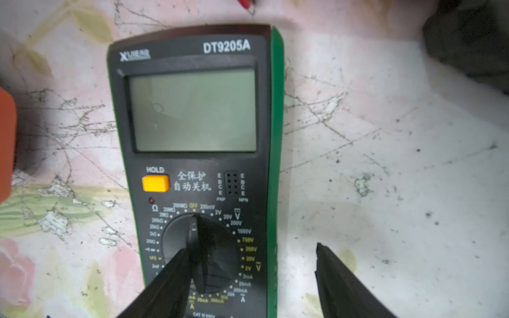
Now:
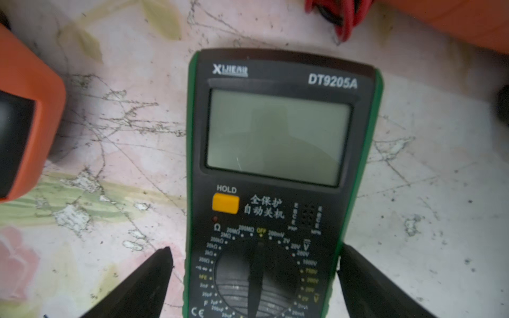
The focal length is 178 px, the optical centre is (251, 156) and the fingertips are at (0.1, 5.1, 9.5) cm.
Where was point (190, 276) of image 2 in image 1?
[142, 259]
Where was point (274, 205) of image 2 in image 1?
[199, 178]
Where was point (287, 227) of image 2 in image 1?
[216, 199]
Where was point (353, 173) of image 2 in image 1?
[267, 135]
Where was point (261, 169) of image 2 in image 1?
[183, 146]
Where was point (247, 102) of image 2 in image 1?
[160, 84]
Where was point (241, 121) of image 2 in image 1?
[159, 103]
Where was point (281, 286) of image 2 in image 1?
[224, 258]
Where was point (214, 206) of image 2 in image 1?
[146, 187]
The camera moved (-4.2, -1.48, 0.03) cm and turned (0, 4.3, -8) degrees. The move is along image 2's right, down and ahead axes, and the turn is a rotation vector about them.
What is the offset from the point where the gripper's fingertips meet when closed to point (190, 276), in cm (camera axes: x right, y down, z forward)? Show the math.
Match in image 1: (142, 259)
Lens distortion: small
Corrected for the turn = (142, 259) rotated by (0, -4.3, 8) degrees = (108, 247)
Parallax in x = 108 − 190 = -82 px
Pixels from centre = 108 − 251 = -143 px
Depth = (focal length × move right − pixels from centre × move ahead) ÷ parallax = (178 × (-4.2) − (-143) × 0.03) ÷ (-82) = (-747.6 − (-4.29)) ÷ (-82) = -743.31 ÷ (-82) = 9.1 cm
Right of the camera ≈ -3.1 cm
Down from the camera ≈ 5.7 cm
From the fingertips = (right, down, depth) − fingertips = (-3.1, 5.7, 9.1) − (0.1, 5.1, 9.5) = (-3.2, 0.6, -0.4) cm
Between the fingers? maybe
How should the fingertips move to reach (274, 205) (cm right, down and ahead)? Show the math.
Match in image 1: (199, 178)
Lens distortion: small
Corrected for the turn = (199, 178) rotated by (0, -4.3, 8) degrees = (182, 170)
Parallax in x = 182 − 274 = -92 px
Pixels from centre = 182 − 251 = -69 px
Depth = (focal length × move right − pixels from centre × move ahead) ÷ parallax = (178 × (-4.2) − (-69) × 0.03) ÷ (-92) = (-747.6 − (-2.07)) ÷ (-92) = -745.53 ÷ (-92) = 8.1 cm
Right of the camera = (x − centre x) × depth ÷ focal length = (274 − 251) × 8.1 ÷ 178 = 1.0 cm
Down from the camera = (y − centre y) × depth ÷ focal length = (205 − 156) × 8.1 ÷ 178 = 2.2 cm
From the fingertips = (right, down, depth) − fingertips = (1.0, 2.2, 8.1) − (0.1, 5.1, 9.5) = (0.9, -2.9, -1.4) cm
Between the fingers? no
